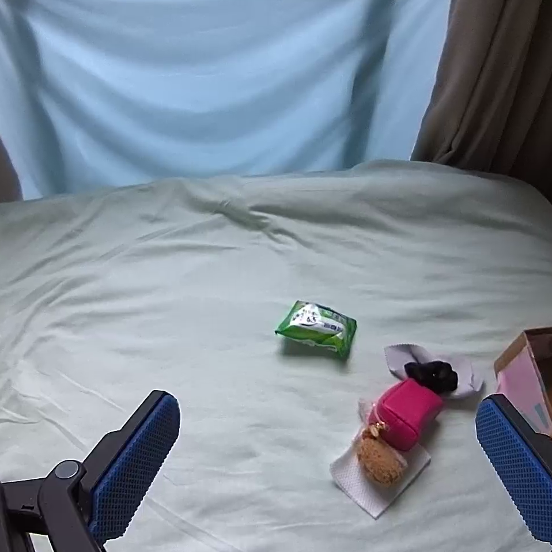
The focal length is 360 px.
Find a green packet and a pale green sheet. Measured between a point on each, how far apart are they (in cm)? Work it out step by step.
Green packet: pixel (317, 325), depth ≈ 48.3 cm
Pale green sheet: pixel (26, 325), depth ≈ 44.2 cm
Offset across the image ≈ 50.4 cm
Depth offset = 48.3 − 44.2 = 4.1 cm
Distance = √(offset across the image² + depth offset²) = √(50.4² + 4.1²) = 50.6 cm
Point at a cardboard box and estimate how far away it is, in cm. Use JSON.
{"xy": [529, 354], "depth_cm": 42.3}
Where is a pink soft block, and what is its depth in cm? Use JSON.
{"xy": [407, 405], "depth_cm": 40.0}
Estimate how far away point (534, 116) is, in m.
0.76
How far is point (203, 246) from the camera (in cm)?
59.5
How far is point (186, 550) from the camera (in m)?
0.31
